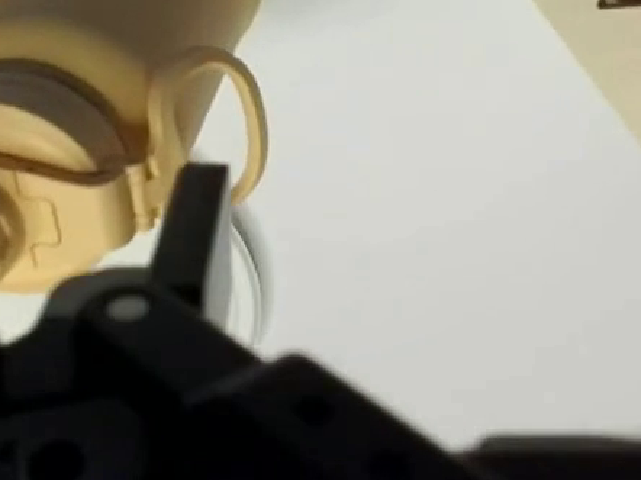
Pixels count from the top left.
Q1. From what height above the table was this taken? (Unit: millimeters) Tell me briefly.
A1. It's 488 millimetres up.

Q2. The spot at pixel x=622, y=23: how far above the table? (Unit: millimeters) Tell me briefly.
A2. It's 132 millimetres up.

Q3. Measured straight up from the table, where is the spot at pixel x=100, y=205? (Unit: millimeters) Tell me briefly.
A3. It's 244 millimetres up.

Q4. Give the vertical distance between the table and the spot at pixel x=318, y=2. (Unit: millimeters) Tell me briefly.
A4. Its height is 0 millimetres.

